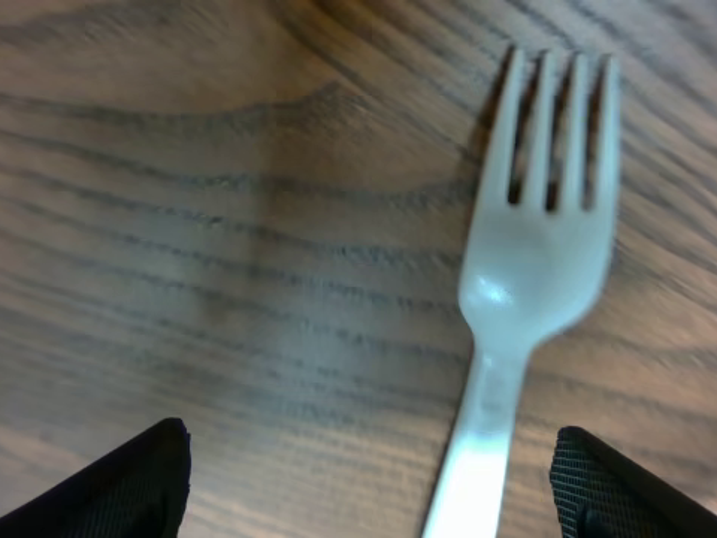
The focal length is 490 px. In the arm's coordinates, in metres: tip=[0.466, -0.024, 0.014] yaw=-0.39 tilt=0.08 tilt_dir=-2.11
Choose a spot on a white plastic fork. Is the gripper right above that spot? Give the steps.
White plastic fork: pixel (539, 248)
Going straight down, the gripper lands at: (370, 369)
Gap right in the image ≈ 0.029 m
Gap up in the image ≈ 0.039 m
Image right, in the arm's axes = (cos(yaw), sin(yaw)) = (cos(-0.39), sin(-0.39)) = (0.925, -0.380)
Image up, in the arm's axes = (-sin(yaw), cos(yaw)) = (0.380, 0.925)
Move = gap right × image right + gap up × image up = 0.029 × (0.925, -0.380) + 0.039 × (0.380, 0.925) = (0.042, 0.025) m
New position = tip + move = (0.466, -0.024) + (0.042, 0.025) = (0.508, 0.001) m
Distance to move = √(0.042² + 0.025²) = 0.049 m
Lined up (within 0.02 m)? 0.049 ≥ 0.02, so no
